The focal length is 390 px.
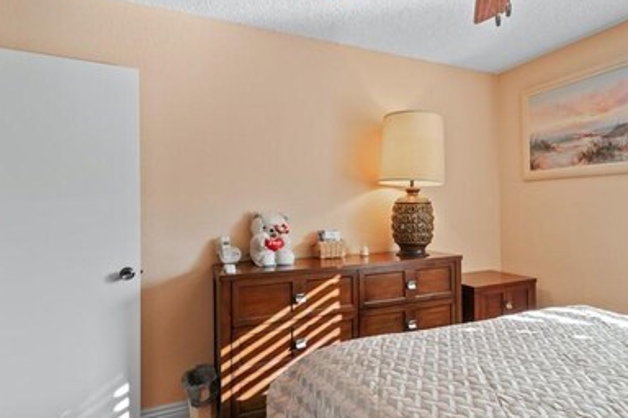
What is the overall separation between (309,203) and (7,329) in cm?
170

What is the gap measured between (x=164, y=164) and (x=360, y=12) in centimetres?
147

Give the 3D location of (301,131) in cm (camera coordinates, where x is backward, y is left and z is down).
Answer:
(-269, 7, -53)

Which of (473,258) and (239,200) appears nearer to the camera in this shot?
(239,200)

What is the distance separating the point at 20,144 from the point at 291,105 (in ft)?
4.82

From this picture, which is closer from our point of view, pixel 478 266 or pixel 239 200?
pixel 239 200

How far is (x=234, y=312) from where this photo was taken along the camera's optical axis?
208 cm

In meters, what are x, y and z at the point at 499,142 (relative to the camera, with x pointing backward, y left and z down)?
(-3.30, -1.63, -0.58)

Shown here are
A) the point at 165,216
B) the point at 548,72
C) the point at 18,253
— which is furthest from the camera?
the point at 548,72

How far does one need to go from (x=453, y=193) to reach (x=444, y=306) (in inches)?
41.7

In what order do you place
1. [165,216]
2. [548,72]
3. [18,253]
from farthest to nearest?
[548,72] > [165,216] > [18,253]

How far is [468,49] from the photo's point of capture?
2.81m

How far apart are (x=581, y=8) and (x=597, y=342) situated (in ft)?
6.38

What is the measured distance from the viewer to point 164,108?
2.38m

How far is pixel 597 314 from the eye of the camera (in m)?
1.64

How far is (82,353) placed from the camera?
210cm

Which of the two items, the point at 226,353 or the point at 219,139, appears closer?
the point at 226,353

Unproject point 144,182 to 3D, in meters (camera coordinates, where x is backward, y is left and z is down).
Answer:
(-2.34, 0.95, -0.16)

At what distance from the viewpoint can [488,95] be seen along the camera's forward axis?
329 centimetres

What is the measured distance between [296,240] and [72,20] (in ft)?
5.80

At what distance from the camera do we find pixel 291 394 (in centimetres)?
134

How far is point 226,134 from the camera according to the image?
8.23ft

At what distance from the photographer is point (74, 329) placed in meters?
2.08
